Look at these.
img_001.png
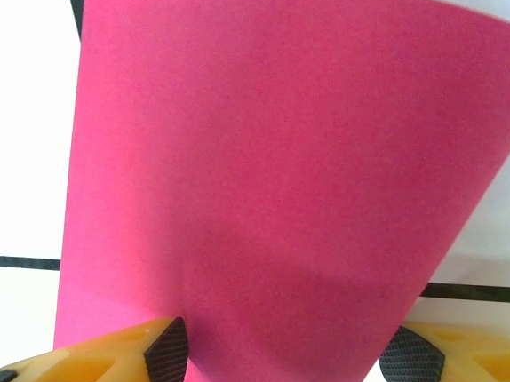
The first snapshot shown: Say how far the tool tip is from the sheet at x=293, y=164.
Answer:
5.0 cm
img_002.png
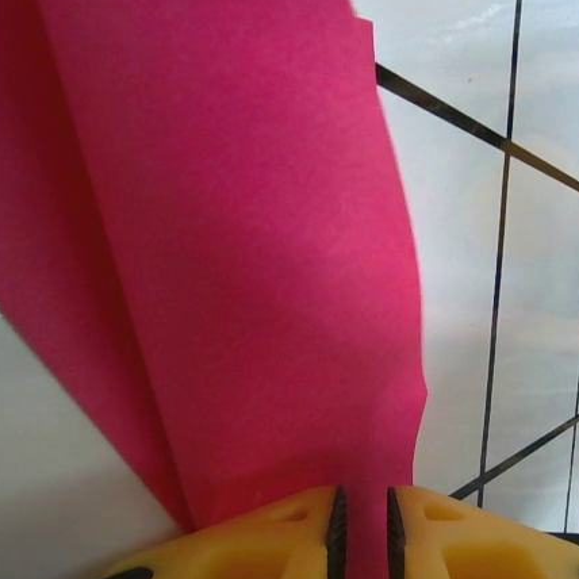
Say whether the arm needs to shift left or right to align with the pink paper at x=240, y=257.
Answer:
left
